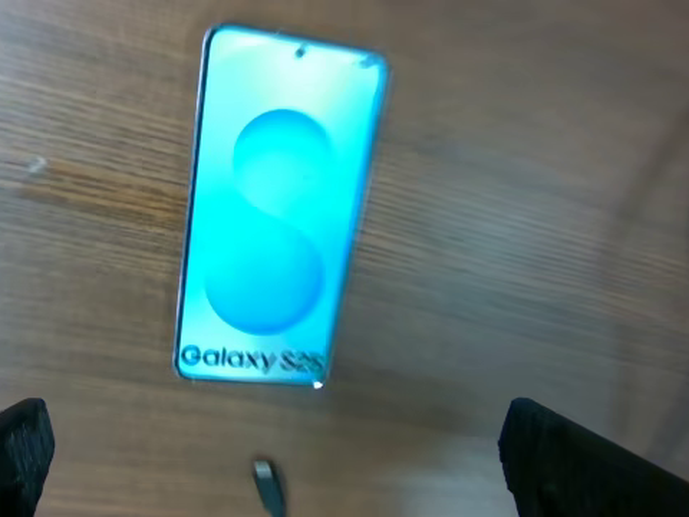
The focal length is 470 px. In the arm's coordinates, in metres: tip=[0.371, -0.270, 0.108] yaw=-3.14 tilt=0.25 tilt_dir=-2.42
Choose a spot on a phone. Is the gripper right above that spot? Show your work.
Phone: at (290, 94)
Spot straight below the gripper: (229, 267)
Offset right in the image ≈ 0.025 m
Offset up in the image ≈ 0.069 m
Image right, in the arm's axes = (cos(yaw), sin(yaw)) = (cos(-3.14), sin(-3.14)) = (-1.000, -0.002)
Image up, in the arm's axes = (-sin(yaw), cos(yaw)) = (0.002, -1.000)
Move = offset right · image right + offset up · image up = 0.025 · (-1.000, -0.002) + 0.069 · (0.002, -1.000) = (-0.025, -0.069) m
Goal = tip + move = (0.371, -0.270) + (-0.025, -0.069) = (0.346, -0.339) m
Distance to move = √((-0.025)² + (-0.069)²) = 0.073 m
Lined up (within 0.02 m)? 0.073 ≥ 0.02, so no
